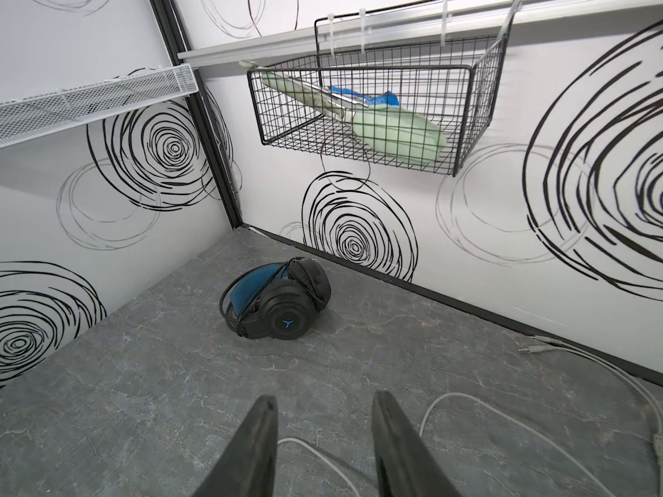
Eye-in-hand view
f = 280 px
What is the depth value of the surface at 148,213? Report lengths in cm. ~69.1 cm
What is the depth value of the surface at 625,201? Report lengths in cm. ~35.0 cm
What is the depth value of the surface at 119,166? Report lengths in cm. ~61.8 cm
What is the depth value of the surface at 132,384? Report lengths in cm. ~47.1 cm
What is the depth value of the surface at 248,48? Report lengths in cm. ~51.2 cm
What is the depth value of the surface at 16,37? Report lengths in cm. ~45.4 cm
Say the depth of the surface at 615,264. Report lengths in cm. ~38.8 cm
